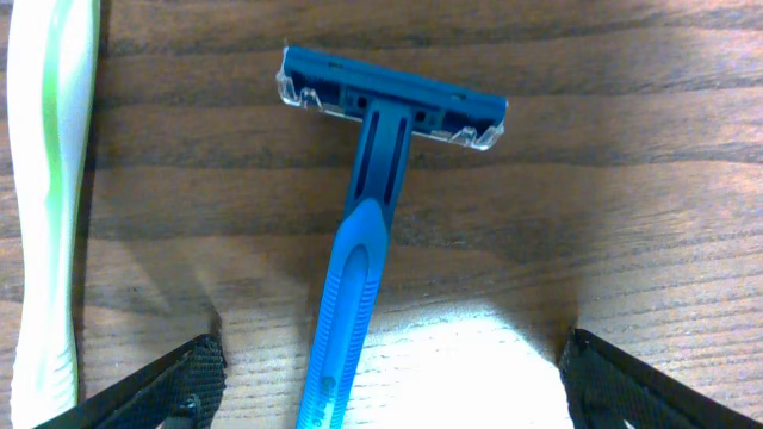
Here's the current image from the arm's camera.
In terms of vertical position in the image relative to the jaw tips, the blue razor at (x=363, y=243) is further up.
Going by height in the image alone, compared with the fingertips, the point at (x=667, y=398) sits lower.
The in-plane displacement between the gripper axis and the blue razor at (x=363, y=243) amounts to 0.3 centimeters left and 3.8 centimeters up.
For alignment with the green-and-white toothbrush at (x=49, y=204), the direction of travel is left.
